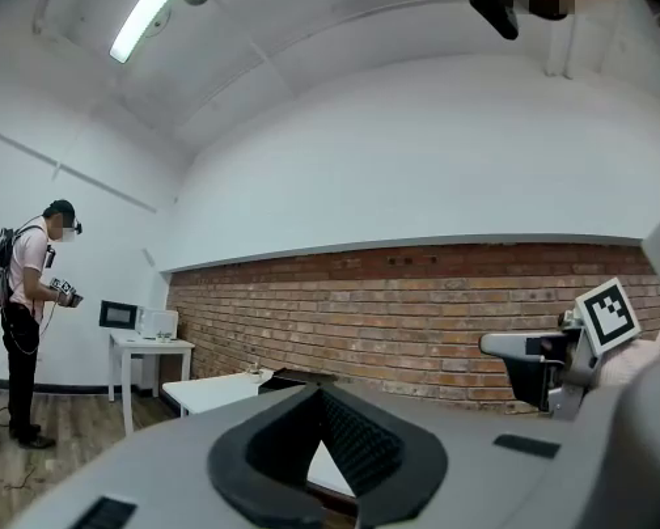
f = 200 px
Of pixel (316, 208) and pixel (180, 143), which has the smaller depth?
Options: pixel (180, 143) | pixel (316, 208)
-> pixel (316, 208)
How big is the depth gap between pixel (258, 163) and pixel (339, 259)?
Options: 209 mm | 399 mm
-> 399 mm
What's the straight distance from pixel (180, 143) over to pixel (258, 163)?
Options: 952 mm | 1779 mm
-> 1779 mm
